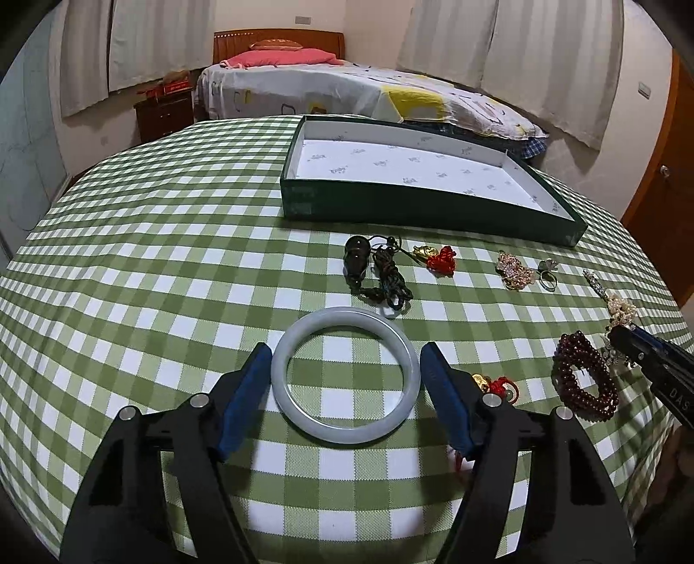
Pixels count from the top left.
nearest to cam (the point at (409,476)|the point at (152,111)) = the point at (409,476)
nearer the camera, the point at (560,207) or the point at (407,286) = the point at (407,286)
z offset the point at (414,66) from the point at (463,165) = 1207 mm
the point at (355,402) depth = 110 mm
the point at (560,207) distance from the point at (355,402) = 329 mm
